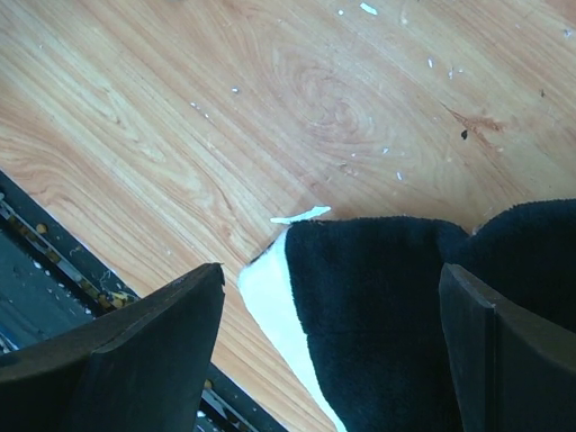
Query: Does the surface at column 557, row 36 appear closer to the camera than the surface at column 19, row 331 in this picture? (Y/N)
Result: Y
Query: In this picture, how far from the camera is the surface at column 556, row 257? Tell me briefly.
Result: Approximately 14.3 centimetres.
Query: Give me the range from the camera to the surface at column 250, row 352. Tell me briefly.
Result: Somewhere near 28.7 centimetres.
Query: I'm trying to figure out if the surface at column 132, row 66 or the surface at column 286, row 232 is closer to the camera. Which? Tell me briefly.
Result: The surface at column 286, row 232, it seems.
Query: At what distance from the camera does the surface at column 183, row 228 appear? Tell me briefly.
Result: Depth: 28.5 centimetres.
